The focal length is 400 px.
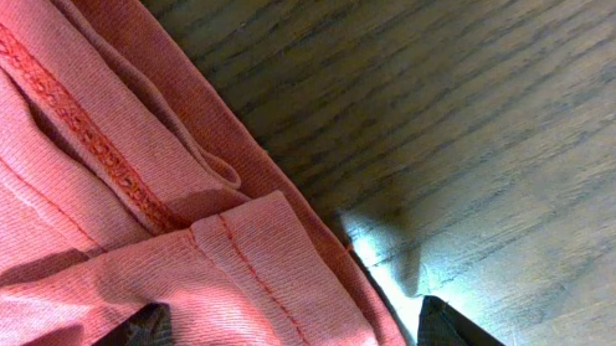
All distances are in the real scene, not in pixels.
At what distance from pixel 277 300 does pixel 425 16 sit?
66mm

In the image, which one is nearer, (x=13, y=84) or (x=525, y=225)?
(x=13, y=84)

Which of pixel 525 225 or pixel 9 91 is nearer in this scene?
pixel 9 91

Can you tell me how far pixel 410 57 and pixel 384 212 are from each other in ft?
0.115

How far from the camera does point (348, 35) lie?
8.2cm

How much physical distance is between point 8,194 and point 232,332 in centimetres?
5.7

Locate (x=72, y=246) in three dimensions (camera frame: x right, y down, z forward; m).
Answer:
(-0.052, 0.016, 0.087)

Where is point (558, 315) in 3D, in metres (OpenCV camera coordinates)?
(0.066, 0.038, 0.107)

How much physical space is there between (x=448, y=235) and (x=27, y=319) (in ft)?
0.327

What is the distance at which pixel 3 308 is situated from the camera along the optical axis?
0.086 meters

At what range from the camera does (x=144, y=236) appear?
0.086 meters

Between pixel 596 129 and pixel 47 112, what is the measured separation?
11.5 centimetres

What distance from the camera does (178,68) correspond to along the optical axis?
0.080m

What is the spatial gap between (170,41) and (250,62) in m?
0.016

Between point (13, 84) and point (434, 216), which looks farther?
point (434, 216)

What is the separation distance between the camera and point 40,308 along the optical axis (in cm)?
8.6

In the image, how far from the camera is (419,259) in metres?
0.100

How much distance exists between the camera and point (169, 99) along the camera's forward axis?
82mm

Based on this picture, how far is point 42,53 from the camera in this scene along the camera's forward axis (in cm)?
7.4

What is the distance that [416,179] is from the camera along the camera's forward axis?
93 millimetres

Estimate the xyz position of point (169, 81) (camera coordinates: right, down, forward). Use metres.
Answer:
(-0.028, -0.018, 0.081)
